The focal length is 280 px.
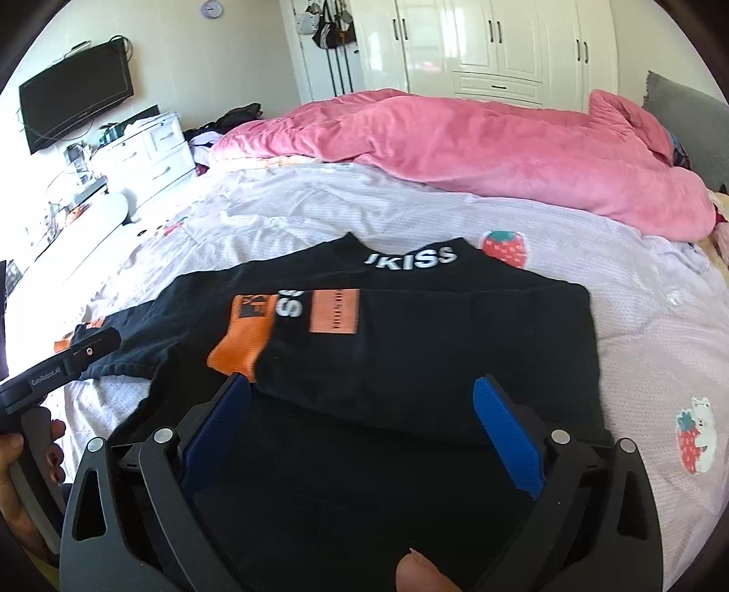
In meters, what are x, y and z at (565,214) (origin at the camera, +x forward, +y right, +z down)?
(0.311, 0.293, -0.123)

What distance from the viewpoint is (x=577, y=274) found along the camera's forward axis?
0.246 metres

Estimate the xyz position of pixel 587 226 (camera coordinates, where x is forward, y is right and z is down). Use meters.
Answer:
(0.290, 0.318, -0.103)

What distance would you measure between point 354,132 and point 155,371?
0.570 metres

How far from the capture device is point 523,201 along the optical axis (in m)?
0.343

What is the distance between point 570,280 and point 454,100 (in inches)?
14.95

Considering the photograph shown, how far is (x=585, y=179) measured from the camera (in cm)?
27.6

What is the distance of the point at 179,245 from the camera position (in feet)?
1.324

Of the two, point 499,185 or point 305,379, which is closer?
point 305,379

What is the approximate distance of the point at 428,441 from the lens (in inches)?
6.44

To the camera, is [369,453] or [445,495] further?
[369,453]

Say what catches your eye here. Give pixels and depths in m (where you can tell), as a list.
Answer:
- pink duvet [479, 146]: 0.348 m
- white dresser [141, 155]: 0.999 m
- bed sheet [638, 319]
- wall TV [78, 96]

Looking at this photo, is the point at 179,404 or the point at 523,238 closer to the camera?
the point at 179,404

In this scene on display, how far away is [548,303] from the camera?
215 millimetres

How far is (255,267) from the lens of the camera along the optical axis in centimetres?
31.6

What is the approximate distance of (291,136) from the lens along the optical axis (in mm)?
647

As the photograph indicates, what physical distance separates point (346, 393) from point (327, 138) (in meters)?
0.583

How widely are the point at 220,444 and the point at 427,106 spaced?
1.804 ft
